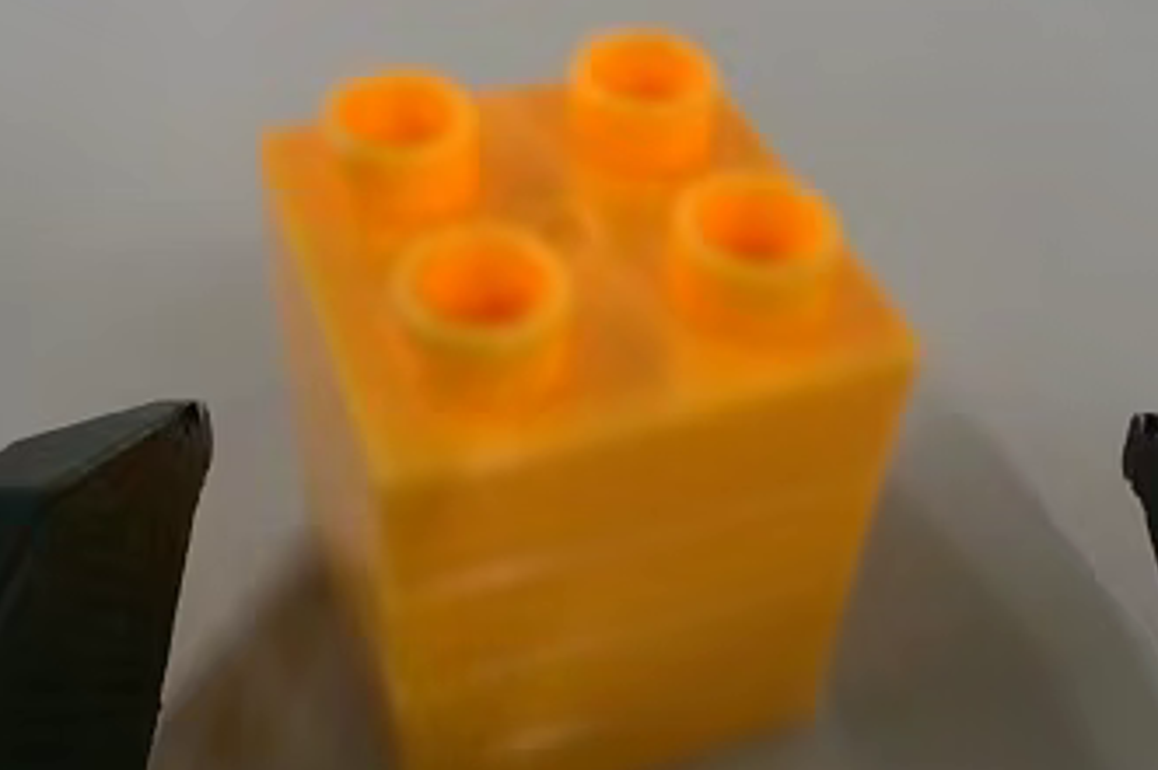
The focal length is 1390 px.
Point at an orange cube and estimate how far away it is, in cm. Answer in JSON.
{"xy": [585, 411], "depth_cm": 8.2}
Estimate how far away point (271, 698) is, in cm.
10.9
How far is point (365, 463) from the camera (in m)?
0.08
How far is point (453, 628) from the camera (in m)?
0.09
